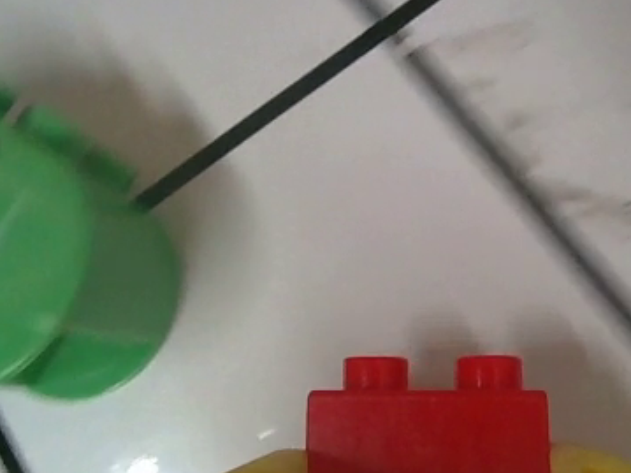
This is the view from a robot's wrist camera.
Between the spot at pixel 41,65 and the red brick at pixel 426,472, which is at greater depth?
The spot at pixel 41,65 is further.
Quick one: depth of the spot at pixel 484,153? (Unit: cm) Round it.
Its depth is about 12 cm.
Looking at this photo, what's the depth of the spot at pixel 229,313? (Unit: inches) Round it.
Approximately 5 in.
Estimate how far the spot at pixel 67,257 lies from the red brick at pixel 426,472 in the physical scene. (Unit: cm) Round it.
approx 6 cm
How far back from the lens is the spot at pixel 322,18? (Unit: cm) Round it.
Maybe 13 cm.
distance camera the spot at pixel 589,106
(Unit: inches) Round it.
It's 5 in away.
